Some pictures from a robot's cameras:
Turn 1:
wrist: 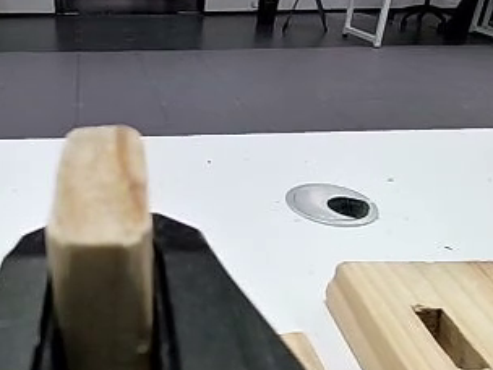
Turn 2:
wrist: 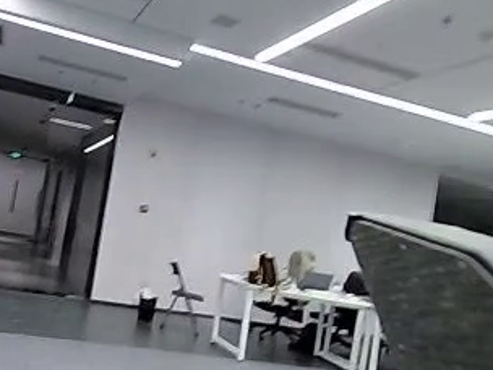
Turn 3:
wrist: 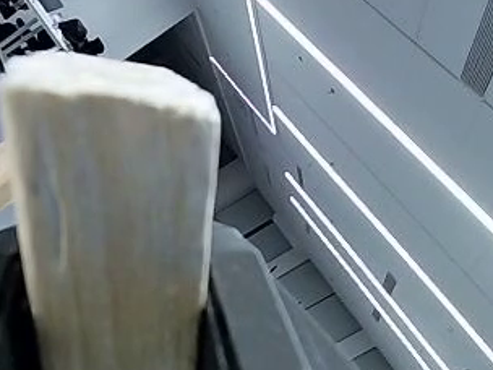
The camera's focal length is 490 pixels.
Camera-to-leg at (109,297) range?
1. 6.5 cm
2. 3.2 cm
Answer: 1.
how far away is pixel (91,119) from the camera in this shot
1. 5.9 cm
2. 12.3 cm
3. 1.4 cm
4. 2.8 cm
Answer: 1.
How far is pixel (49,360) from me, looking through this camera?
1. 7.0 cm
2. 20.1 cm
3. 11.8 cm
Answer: 1.
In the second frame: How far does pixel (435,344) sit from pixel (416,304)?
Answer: 0.7 cm.
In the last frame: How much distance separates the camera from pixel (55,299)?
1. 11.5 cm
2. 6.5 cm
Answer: 2.
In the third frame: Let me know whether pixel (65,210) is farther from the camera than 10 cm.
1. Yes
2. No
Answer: 2.
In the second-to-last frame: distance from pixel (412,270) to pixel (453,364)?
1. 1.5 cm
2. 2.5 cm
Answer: 1.
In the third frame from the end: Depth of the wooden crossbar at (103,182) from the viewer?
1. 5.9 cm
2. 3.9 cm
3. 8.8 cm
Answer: 1.
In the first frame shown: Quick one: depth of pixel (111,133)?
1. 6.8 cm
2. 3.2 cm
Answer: 1.
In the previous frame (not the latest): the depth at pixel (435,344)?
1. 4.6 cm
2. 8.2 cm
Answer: 2.
